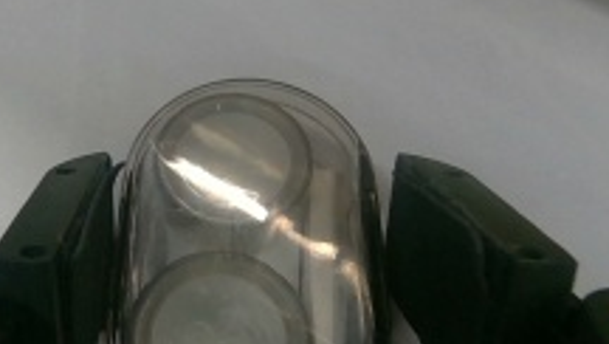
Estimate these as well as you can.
Prompt: Report the point-to-point distance between the surface at 336,40 and the surface at 545,145. (in centimetres) No need to be exact. Answer in a sentence.
Response: distance from the surface at 336,40 to the surface at 545,145 is roughly 5 cm

Prompt: what is distance of the surface at 43,277 to the camera
(in centimetres) No need to be exact. Answer in a sentence.
Response: The range from the camera to the surface at 43,277 is 6 cm.

Prompt: The surface at 545,145 or the surface at 427,207, farther from camera? Answer in a sentence.
Response: Out of the surface at 545,145 and the surface at 427,207, the one further from the camera is the surface at 545,145.

